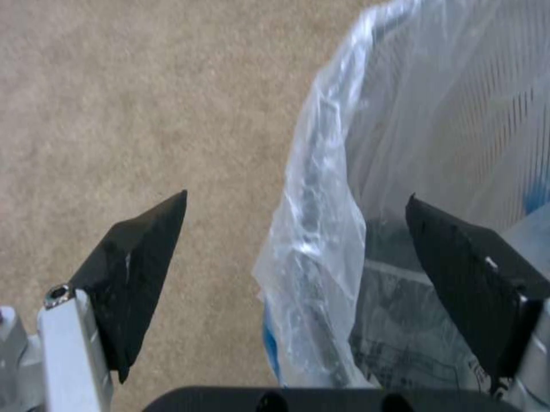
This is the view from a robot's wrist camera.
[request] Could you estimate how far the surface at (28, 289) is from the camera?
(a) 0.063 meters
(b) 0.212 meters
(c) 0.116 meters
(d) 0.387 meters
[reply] d
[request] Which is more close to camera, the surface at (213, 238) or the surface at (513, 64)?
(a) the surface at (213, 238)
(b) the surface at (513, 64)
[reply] b
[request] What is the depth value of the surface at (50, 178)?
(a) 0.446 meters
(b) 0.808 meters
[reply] a
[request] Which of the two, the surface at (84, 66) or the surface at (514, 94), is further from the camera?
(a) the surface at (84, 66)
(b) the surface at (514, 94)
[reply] a
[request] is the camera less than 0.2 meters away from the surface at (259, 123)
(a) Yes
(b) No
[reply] b
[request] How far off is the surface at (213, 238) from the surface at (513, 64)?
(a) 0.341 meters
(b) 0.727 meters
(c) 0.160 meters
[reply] a
